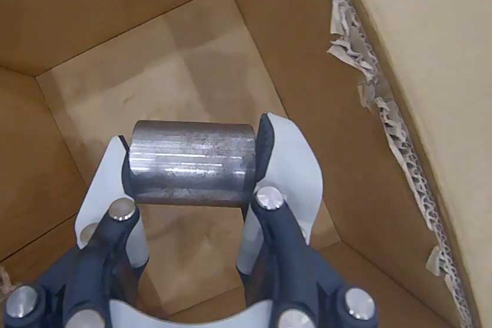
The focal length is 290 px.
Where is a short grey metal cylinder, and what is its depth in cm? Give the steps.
Location: (189, 162)
Edge pixels: (188, 205), (192, 122)
Apparent span = √((192 - 188)² + (205 - 122)²) = 83 px
Actual span ≈ 3.4 cm
Depth = focal length · actual span / apparent span = 290 · 3.4 / 83 = 11.9 cm
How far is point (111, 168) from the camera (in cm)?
10.4
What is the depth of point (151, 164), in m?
0.11
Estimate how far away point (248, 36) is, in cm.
28.4
